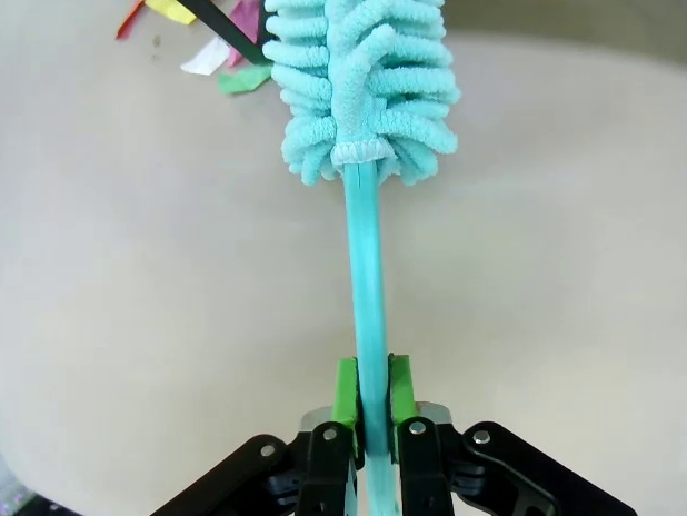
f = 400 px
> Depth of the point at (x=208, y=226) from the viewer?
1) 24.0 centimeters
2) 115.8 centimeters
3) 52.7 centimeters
1
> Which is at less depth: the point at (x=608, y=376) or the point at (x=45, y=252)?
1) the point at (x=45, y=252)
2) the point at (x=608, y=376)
2
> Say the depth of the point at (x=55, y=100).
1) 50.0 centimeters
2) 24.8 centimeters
2
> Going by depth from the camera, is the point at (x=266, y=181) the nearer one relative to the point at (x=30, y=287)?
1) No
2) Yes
2
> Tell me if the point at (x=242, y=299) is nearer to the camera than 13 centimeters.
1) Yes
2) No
2
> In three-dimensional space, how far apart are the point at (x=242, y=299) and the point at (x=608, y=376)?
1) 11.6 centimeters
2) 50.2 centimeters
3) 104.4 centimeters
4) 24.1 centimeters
4
